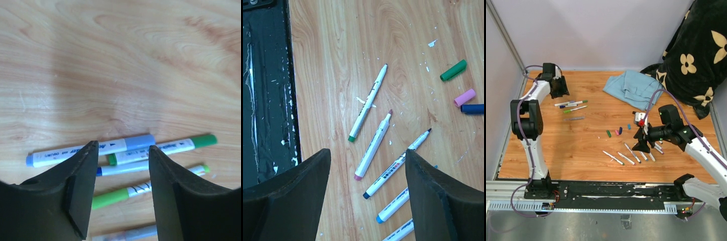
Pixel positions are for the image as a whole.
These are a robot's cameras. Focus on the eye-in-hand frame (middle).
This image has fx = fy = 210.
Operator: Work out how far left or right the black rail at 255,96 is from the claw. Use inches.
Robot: 7.6 inches left or so.
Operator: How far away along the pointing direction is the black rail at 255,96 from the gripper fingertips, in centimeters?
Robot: About 17.7 centimeters along the axis.
